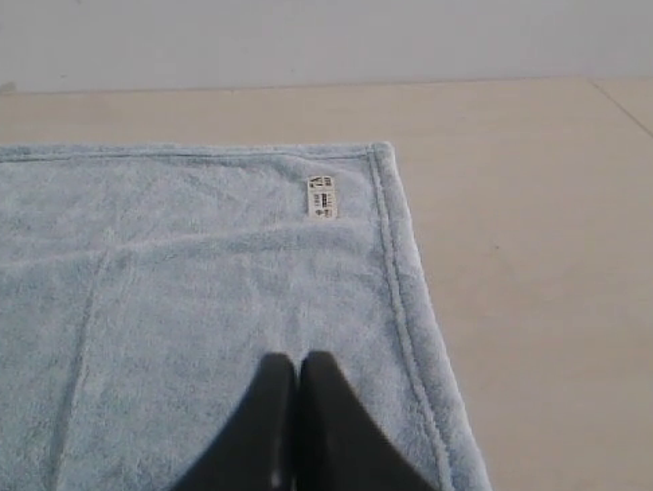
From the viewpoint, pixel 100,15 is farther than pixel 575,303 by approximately 7 inches.
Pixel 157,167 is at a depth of 20 inches.
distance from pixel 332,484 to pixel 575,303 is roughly 14 inches
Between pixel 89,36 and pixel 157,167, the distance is 7 inches.
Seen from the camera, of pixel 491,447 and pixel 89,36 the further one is pixel 89,36.
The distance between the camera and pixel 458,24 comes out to 25 inches.
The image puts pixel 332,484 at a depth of 3 inches.
